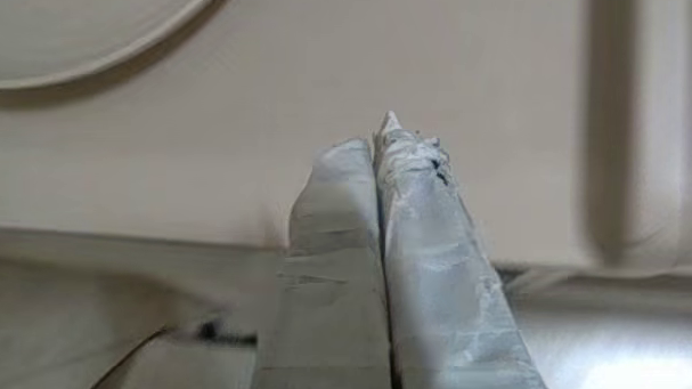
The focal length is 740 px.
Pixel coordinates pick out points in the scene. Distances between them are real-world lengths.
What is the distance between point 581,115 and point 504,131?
0.079 feet

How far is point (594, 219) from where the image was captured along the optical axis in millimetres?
226

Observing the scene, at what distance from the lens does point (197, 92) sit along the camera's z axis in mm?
251

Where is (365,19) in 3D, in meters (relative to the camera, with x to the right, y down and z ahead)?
(0.006, -0.058, 0.245)

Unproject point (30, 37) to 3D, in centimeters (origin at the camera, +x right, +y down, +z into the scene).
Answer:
(-11.5, -5.7, 26.1)

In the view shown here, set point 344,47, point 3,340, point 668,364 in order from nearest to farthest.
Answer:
point 344,47 < point 668,364 < point 3,340

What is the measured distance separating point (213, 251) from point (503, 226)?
9.6cm

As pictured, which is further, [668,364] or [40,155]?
[668,364]

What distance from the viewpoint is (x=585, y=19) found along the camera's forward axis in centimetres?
23.4

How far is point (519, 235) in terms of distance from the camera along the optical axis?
231mm

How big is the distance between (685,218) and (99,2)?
0.669 ft

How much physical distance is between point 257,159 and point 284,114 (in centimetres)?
1.8

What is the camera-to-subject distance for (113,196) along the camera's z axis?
251 millimetres

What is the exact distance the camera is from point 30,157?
257 mm

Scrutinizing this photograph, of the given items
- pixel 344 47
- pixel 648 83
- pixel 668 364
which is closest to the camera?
pixel 648 83

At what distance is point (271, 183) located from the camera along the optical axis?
24.3 centimetres

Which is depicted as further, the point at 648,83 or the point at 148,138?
the point at 148,138

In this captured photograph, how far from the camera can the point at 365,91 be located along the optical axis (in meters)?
0.243

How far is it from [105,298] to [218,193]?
0.979 meters

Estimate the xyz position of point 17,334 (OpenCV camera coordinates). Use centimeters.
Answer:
(-53.7, 22.9, 116.9)

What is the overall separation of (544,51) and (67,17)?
0.546 feet

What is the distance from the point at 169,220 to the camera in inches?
9.72

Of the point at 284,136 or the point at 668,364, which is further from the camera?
the point at 668,364
